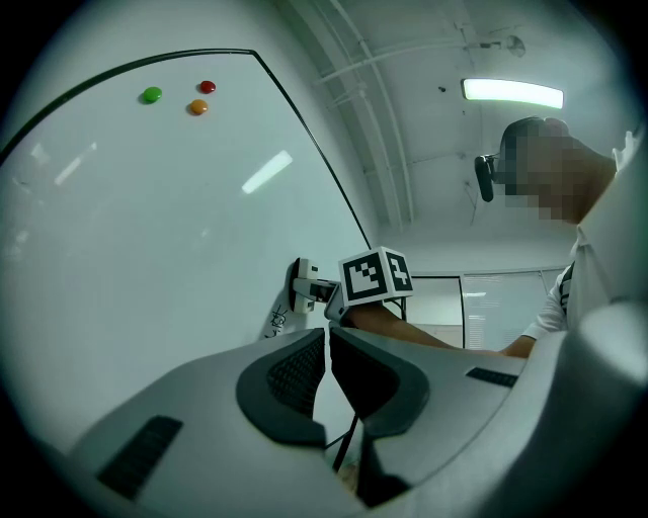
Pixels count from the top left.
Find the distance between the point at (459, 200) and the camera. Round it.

Close to 202 centimetres.

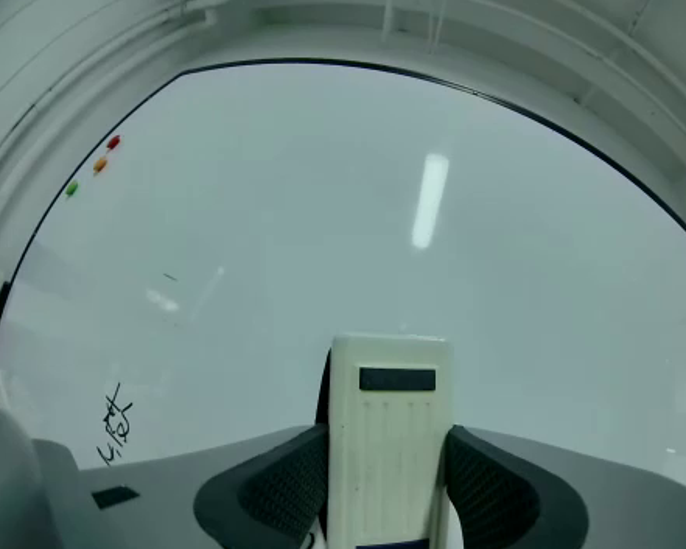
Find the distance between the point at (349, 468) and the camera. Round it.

Close to 8 centimetres.

